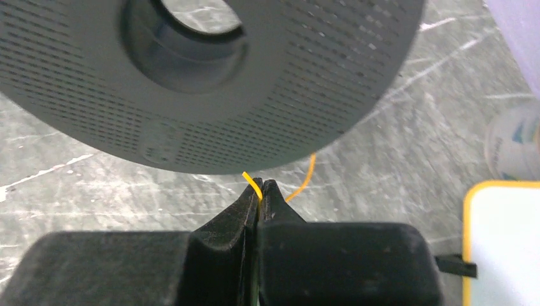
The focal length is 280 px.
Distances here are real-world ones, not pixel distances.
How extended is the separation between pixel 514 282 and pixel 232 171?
26.3cm

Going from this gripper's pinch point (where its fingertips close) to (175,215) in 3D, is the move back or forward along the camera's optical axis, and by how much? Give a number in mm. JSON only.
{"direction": "forward", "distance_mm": 120}

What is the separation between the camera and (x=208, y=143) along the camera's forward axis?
0.563ft

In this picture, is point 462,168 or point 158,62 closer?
point 158,62

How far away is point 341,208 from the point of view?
0.288m

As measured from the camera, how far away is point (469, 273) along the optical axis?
254 millimetres

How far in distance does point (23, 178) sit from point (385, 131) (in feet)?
1.206

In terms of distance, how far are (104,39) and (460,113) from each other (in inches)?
13.74

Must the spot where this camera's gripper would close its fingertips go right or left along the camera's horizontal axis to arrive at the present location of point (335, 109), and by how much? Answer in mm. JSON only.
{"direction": "right", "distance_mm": 39}

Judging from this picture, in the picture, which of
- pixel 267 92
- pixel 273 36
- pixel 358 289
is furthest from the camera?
pixel 267 92

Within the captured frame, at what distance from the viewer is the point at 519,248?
0.789 feet

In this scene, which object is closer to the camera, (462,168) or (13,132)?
(13,132)

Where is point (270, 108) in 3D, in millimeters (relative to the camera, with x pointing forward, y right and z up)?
(150, -3, 23)

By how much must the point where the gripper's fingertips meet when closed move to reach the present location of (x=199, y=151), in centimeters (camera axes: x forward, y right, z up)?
(2.9, -4.3, 1.9)

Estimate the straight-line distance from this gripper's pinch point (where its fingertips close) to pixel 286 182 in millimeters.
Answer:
138

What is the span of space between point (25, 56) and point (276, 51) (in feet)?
0.374

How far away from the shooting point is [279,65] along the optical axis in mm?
130

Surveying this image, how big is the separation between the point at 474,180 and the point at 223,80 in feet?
1.010

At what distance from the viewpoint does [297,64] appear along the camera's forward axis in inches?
5.13

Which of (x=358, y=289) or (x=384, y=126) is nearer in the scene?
(x=358, y=289)

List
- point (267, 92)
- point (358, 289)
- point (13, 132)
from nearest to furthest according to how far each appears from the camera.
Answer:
point (358, 289), point (267, 92), point (13, 132)

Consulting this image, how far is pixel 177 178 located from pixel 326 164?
0.503 feet

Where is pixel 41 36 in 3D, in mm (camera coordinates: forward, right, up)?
(117, -100, 49)

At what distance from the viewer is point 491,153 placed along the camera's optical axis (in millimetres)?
305

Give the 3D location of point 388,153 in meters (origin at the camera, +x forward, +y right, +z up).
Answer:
(0.301, 0.124, -0.002)

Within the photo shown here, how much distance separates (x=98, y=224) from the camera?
10.28 inches

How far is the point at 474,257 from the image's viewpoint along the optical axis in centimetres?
26.3
